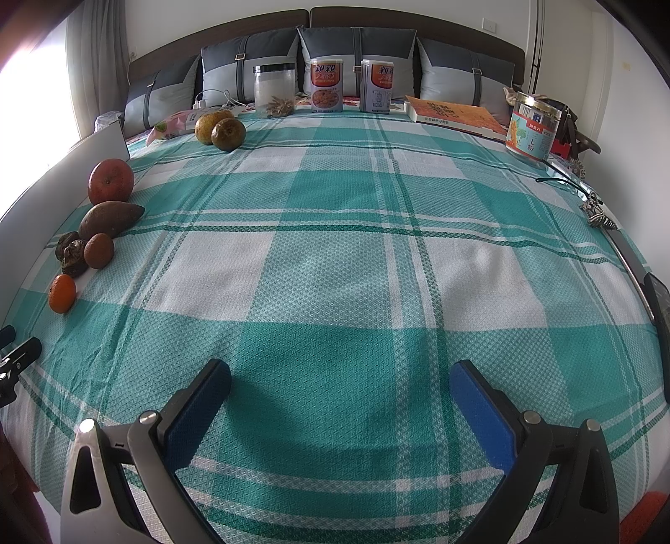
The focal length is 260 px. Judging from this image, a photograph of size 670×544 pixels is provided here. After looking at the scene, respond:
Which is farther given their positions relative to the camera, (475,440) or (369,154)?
(369,154)

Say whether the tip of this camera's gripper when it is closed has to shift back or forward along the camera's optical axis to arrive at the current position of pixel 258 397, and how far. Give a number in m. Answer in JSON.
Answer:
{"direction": "back", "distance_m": 0.029}

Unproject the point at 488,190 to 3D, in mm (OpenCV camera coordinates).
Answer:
(157, -103, 224)

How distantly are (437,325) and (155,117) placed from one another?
1665mm

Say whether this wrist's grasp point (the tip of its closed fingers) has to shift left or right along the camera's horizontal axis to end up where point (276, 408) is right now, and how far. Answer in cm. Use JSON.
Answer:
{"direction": "left", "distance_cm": 2.8}

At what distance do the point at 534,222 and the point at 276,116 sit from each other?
472 mm

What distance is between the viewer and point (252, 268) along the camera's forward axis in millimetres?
150

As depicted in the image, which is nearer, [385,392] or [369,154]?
[385,392]

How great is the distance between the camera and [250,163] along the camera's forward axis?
25.4cm

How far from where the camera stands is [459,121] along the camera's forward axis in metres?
0.379

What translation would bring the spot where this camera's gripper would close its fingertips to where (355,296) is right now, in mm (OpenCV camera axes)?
(8, -32, 7)

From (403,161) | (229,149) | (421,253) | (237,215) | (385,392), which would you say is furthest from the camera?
(229,149)

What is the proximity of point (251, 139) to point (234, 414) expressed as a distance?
14.40 inches

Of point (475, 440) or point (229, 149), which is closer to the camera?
point (475, 440)

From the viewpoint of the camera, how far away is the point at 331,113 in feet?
1.374

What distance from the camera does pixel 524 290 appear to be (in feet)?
0.456

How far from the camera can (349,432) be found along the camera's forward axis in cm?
9.1

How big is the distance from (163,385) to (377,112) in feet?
1.783

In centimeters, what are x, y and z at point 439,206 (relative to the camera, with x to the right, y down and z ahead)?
(8.4, -6.8, 19.7)

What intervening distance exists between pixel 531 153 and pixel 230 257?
1.580 feet

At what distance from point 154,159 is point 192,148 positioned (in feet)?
0.276

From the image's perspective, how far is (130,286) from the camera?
139 millimetres

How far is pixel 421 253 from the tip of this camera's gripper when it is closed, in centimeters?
8.3

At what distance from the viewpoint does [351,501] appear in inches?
2.86

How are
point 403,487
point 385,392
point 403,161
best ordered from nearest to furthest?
point 403,487 → point 385,392 → point 403,161

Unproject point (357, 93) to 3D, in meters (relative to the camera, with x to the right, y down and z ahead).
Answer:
(0.088, -0.935, 0.981)

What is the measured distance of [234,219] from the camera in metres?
0.184
